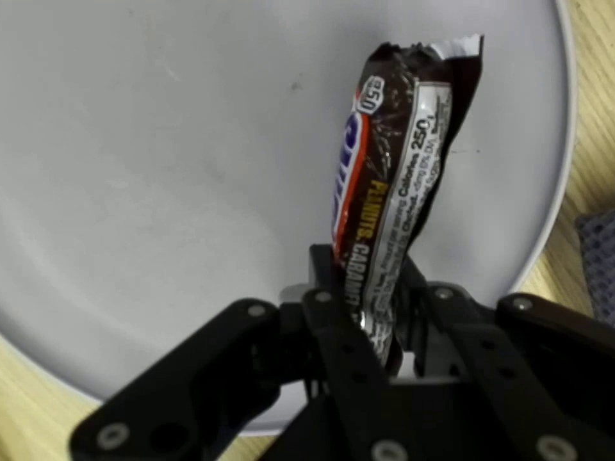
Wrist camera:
Depth reading at the surface at (160, 344)? Answer in cm. Round it. Don't use digits.
Twenty-two centimetres.

What distance separates the surface at (425, 132) from the camera? Answer in cm. Round it. Don't use digits.
Twelve centimetres.

closer to camera: the surface at (23, 428) or the surface at (163, 375)?
The surface at (163, 375).

distance camera the surface at (173, 20)
Answer in cm. Round it. Don't use digits.
Seventeen centimetres.

Report the depth value at the surface at (127, 123). Answer in cm. Round it. Don't use digits.
Nineteen centimetres.

Estimate how far from the lens the surface at (37, 375) is. Answer in cm. Round it. Don't use digits.
Twenty-four centimetres.

